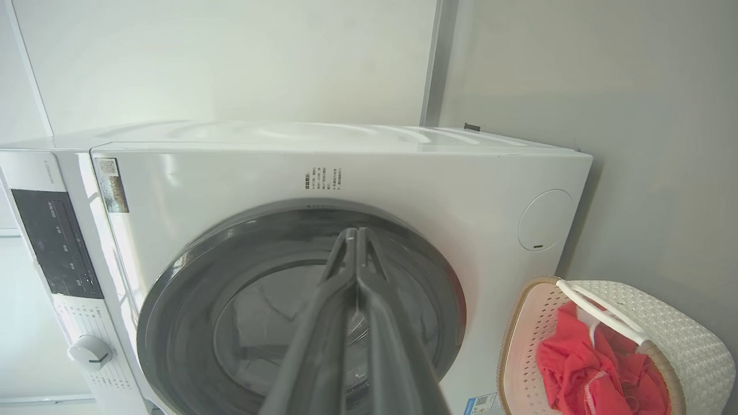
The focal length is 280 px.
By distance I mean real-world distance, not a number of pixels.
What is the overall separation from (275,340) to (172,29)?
823 mm

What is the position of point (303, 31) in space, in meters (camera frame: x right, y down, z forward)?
(-0.183, -0.548, 0.774)

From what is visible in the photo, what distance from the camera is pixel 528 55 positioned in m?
0.602

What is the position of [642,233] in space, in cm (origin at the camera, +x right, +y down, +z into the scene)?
(39.3, 0.6, 39.6)

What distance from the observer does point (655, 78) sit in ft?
1.206

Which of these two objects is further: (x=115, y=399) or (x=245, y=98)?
(x=245, y=98)

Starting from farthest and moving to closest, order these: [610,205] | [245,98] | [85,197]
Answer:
[245,98], [610,205], [85,197]

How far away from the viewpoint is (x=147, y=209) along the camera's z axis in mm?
354

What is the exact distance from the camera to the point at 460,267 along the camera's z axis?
471 mm

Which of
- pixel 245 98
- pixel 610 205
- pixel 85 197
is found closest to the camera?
pixel 85 197

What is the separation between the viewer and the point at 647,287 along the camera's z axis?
0.391 meters

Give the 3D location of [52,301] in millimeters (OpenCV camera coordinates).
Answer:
(-474, 107, 399)

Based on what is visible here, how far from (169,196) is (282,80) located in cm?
60.4

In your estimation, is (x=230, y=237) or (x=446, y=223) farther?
(x=446, y=223)

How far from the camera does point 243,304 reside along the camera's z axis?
42.2 cm

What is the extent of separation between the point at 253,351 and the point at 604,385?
526 mm

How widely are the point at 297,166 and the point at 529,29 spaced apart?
60.5 cm

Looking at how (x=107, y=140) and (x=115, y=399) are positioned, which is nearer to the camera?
(x=107, y=140)

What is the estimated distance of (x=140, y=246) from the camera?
370 millimetres

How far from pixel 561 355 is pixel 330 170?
1.477 ft

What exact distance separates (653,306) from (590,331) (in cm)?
9.1

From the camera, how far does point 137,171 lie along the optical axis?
338 mm

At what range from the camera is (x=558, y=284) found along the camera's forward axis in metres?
0.375
